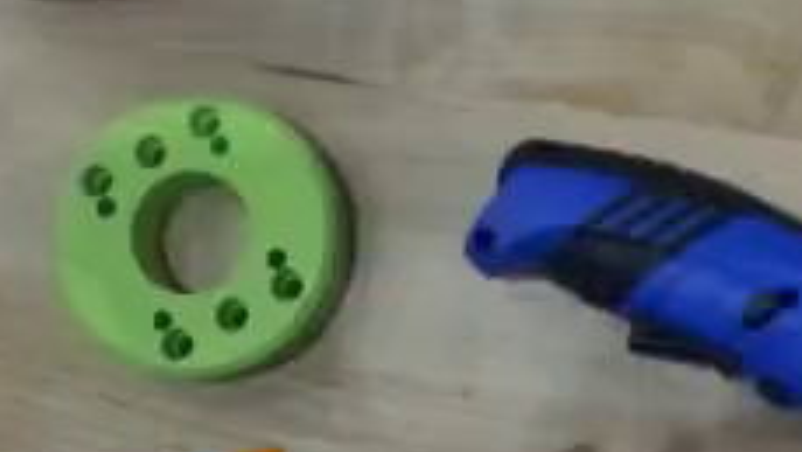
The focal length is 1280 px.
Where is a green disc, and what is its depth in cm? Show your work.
Pixel: (218, 331)
Endpoints: (57, 240), (351, 240)
Apparent size = 351 − 57 = 294 px
Real size ≈ 9.1 cm
Depth = focal length × real size ÷ apparent size = 1280 × 9.1 ÷ 294 = 39.6 cm
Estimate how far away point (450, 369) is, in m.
0.401
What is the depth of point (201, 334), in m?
0.388
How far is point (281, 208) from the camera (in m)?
0.388
